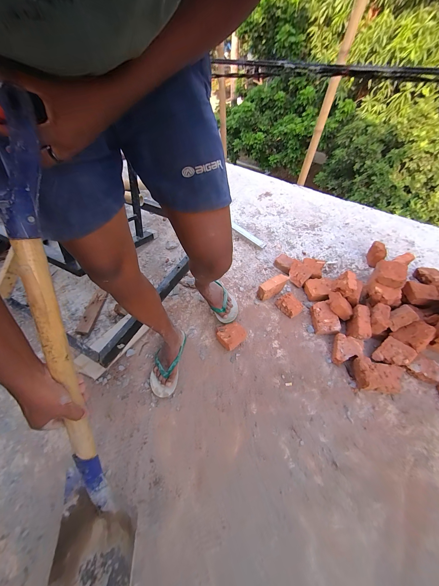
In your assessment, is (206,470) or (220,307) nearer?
(206,470)

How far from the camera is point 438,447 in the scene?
73.3 centimetres

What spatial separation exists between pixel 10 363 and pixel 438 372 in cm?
124.8

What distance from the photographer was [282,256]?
1269mm

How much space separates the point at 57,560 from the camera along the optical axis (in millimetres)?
540

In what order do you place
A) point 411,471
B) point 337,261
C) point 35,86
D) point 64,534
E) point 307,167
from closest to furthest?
point 35,86 → point 64,534 → point 411,471 → point 337,261 → point 307,167

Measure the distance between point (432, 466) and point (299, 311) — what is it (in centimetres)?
64.3

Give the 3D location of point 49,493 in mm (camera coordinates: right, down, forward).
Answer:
(-525, 618, 699)

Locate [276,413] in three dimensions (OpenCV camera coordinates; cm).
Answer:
(20.8, 43.6, 81.8)

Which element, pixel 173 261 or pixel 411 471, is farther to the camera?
pixel 173 261

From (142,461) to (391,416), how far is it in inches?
34.32

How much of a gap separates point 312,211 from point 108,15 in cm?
163.8

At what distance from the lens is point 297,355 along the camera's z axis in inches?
37.26

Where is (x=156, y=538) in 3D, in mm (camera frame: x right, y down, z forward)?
(-179, 694, 641)

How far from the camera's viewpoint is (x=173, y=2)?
21.2cm

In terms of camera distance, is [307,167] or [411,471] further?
[307,167]

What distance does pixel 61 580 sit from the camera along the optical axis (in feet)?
1.76

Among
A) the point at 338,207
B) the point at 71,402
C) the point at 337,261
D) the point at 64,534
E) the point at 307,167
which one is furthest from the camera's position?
the point at 307,167

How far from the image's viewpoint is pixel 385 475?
0.70m

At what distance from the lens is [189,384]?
89.2 cm

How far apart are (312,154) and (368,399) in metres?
2.12

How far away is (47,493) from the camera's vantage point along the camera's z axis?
0.70 meters

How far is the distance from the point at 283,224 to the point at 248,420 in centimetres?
117.7
